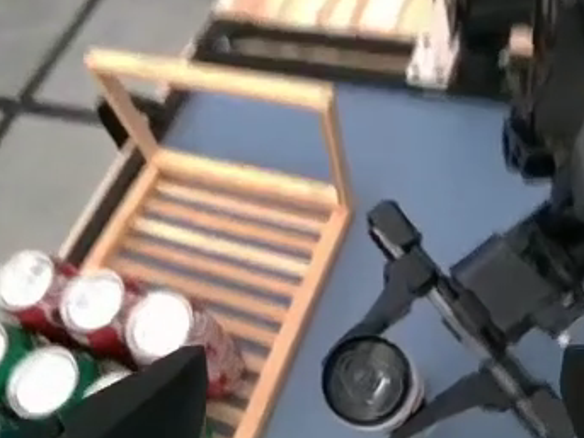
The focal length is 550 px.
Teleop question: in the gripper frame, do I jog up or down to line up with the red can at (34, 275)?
down
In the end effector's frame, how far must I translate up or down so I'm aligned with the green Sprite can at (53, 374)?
153 millimeters down
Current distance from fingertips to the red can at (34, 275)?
~435 millimeters
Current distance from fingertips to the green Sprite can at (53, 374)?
~373 millimeters
